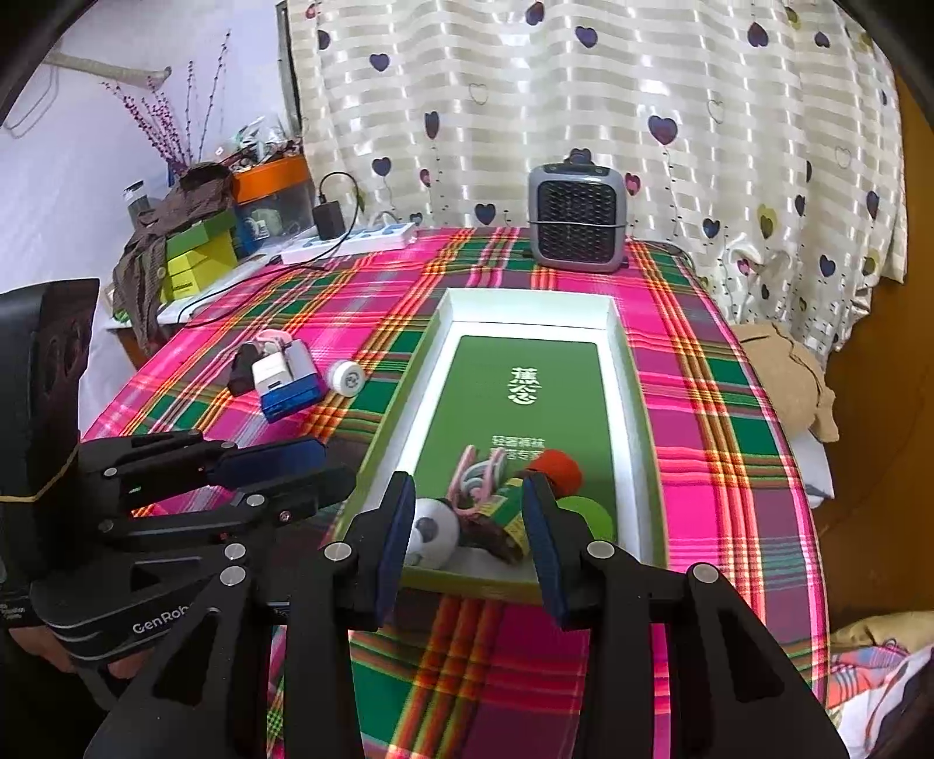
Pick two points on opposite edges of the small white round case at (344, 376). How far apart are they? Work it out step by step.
True span ≈ 3.1 cm
Endpoints: (328, 368), (363, 386)
Apparent span = √((363 - 328)² + (386 - 368)²) = 39 px
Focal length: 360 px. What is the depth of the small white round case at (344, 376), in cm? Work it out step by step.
Distance from the camera = focal length × true span / apparent span = 360 × 3.1 / 39 = 28.6 cm
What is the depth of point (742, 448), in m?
0.19
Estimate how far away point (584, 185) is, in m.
0.34
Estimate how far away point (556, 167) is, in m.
0.34
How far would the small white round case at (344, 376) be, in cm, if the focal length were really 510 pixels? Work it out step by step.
Distance from the camera = focal length × true span / apparent span = 510 × 3.1 / 39 = 40.5 cm
